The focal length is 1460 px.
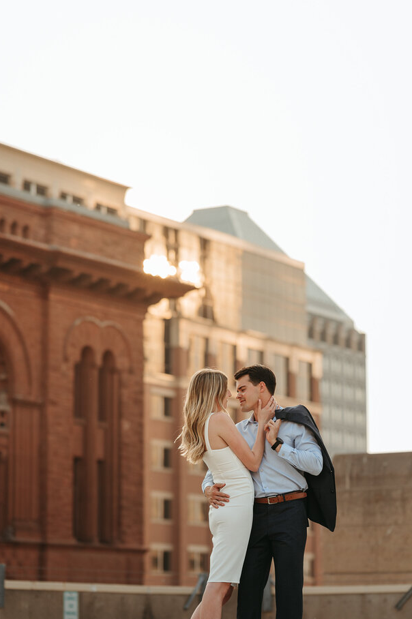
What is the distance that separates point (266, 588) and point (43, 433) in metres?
25.7

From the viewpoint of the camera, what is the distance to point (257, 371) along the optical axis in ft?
26.1

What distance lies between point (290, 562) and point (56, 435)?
3934cm

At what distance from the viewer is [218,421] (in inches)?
308

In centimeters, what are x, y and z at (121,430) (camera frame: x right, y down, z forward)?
(-287, 409, 4936)

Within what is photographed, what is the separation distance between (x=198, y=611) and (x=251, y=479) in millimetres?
779

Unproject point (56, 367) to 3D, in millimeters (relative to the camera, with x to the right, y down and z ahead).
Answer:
(-4761, 1842, 46792)

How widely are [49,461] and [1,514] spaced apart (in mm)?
2488

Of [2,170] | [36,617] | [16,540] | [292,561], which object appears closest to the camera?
[292,561]

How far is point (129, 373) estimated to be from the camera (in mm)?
49971

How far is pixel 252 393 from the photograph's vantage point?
7.92 m

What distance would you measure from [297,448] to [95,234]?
40665 mm

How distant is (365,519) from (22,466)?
73.4 ft

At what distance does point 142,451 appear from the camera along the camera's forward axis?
5034 cm

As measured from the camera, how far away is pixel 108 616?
69.1 feet

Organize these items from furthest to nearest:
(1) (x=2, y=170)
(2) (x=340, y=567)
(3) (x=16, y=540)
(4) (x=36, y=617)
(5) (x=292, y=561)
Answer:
1. (1) (x=2, y=170)
2. (3) (x=16, y=540)
3. (2) (x=340, y=567)
4. (4) (x=36, y=617)
5. (5) (x=292, y=561)

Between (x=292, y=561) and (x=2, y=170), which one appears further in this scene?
(x=2, y=170)

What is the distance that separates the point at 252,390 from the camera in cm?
792

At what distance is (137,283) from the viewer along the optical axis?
4890cm

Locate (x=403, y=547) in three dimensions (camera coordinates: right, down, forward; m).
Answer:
(3.30, 3.99, 24.36)

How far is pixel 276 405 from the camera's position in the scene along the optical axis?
8.12m

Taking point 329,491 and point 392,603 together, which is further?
point 392,603

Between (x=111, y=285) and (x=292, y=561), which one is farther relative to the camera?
(x=111, y=285)
